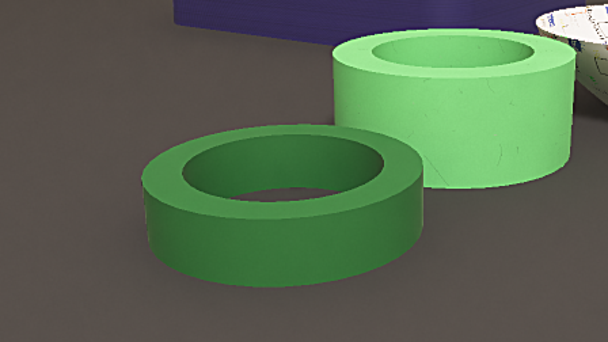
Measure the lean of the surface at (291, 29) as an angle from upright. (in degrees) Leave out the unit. 0
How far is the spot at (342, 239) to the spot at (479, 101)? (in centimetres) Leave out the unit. 10.1
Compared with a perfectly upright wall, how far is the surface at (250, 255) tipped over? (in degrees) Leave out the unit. 0
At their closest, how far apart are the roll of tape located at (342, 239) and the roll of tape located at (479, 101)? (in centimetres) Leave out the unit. 0.7
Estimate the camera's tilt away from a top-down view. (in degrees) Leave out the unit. 70
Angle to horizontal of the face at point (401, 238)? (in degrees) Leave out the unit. 90
